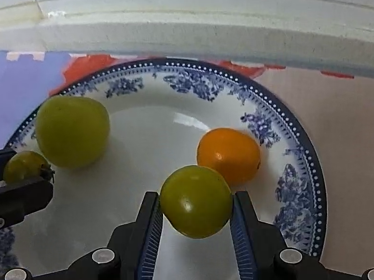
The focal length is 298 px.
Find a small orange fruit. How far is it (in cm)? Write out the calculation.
Location: (229, 154)
Endpoints: (203, 135), (257, 172)
Span in pixels = sqrt((257 - 203)**2 + (172 - 135)**2) = 65 px
Real span ~ 3.6 cm
Distance from the camera = focal length * real span / span in pixels = 298 * 3.6 / 65 = 16.5 cm
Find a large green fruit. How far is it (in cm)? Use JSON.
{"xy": [72, 129], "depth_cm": 16.1}
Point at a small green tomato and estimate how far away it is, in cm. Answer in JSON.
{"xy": [25, 167], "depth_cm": 13.6}
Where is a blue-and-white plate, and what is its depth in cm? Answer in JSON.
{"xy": [303, 173], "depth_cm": 15.7}
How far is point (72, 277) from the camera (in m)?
0.064
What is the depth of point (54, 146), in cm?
16.3
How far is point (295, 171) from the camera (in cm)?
15.9
